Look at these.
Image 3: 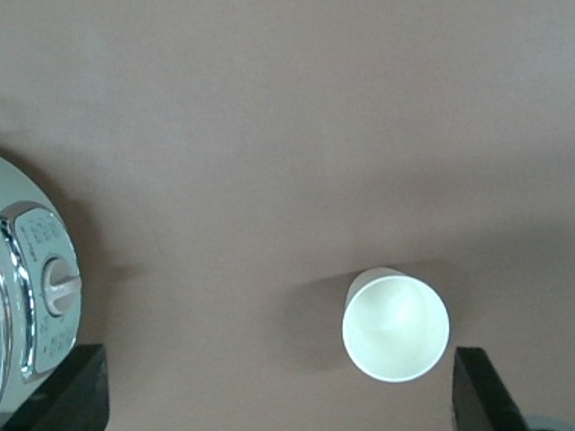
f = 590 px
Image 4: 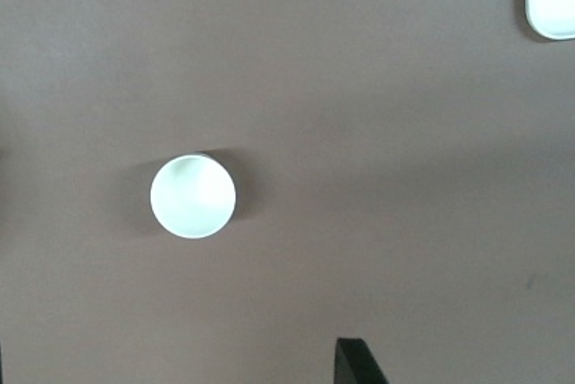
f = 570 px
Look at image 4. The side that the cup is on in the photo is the left.
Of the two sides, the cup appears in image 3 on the right.
